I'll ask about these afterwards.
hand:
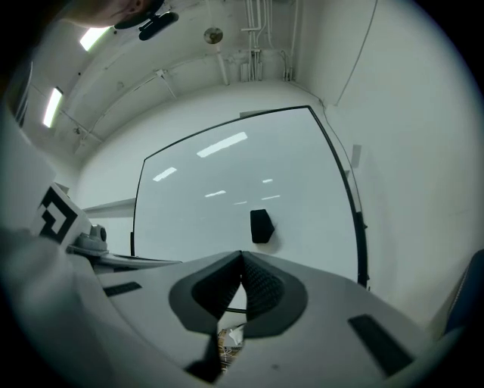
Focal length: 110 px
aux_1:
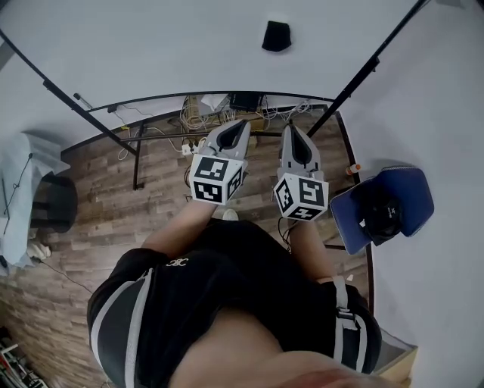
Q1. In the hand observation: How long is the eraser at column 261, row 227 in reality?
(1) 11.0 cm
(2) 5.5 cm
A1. (1)

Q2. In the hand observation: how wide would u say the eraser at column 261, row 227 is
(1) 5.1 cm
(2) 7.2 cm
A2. (2)

